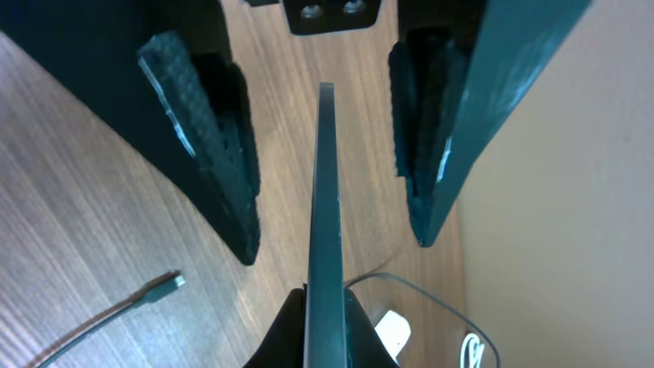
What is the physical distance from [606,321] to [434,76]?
23.11 inches

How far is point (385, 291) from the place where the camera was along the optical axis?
0.48m

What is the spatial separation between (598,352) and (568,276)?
13.6cm

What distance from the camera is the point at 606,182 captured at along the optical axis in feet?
1.27

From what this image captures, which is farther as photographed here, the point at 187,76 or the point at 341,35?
the point at 341,35

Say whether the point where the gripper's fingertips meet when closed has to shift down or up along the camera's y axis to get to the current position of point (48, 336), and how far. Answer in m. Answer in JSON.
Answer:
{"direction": "down", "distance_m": 0.072}

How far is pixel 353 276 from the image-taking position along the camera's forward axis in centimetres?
42.5

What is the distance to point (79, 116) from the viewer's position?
0.22 meters

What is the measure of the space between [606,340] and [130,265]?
63.0cm

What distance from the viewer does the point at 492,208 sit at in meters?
0.52

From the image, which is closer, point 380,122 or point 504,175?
point 380,122

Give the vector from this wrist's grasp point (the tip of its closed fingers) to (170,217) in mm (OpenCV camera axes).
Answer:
(-124, -8, 172)

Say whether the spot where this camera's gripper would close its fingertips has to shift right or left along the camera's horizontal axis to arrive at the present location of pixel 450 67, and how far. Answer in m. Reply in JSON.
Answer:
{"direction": "right", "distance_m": 0.025}

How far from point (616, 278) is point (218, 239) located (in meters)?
0.50

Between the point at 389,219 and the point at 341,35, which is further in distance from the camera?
the point at 389,219

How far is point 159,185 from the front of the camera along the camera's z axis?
257mm

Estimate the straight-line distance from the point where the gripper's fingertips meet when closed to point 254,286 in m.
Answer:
0.26

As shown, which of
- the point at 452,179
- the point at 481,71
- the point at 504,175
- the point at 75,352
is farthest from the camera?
the point at 504,175

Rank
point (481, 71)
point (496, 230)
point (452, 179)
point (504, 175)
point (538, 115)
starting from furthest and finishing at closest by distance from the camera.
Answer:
point (496, 230) → point (504, 175) → point (538, 115) → point (452, 179) → point (481, 71)

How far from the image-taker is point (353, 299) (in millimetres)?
85

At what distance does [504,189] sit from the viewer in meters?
0.49

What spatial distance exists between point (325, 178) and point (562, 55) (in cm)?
39.9

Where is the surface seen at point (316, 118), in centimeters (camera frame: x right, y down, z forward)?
(-0.7, -6.7, 34.1)

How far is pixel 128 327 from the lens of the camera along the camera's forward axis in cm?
26.1

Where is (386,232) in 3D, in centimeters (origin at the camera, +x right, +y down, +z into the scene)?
(8.7, 6.7, 45.5)

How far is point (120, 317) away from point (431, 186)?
0.28 m

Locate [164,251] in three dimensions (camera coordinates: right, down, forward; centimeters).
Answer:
(-13.0, 5.6, 26.8)
